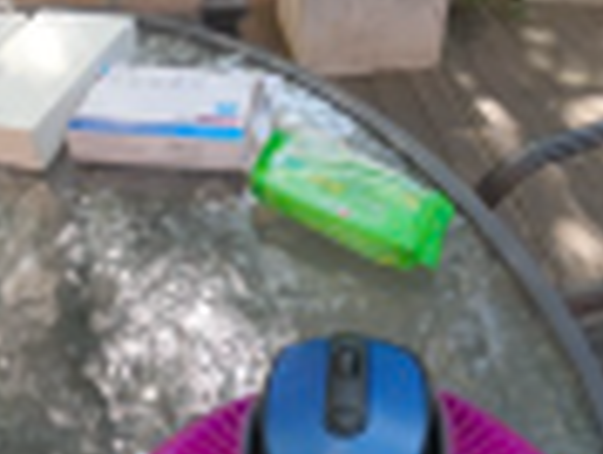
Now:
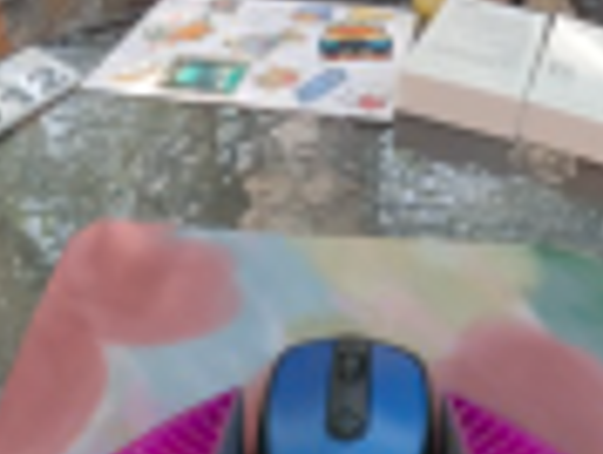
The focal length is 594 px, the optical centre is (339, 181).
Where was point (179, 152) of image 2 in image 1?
out of view
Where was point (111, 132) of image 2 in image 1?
out of view
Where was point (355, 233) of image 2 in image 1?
out of view
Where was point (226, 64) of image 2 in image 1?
out of view
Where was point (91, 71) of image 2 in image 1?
out of view
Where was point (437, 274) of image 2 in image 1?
out of view
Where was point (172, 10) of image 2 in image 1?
out of view
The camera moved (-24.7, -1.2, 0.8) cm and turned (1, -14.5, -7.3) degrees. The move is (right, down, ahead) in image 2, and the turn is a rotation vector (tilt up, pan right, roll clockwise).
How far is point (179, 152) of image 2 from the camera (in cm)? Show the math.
In image 1: out of view, so can't triangulate
Depth by eye ≈ 32.1 cm
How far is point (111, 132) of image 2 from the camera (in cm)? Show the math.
In image 1: out of view, so can't triangulate
Depth by eye ≈ 33.6 cm
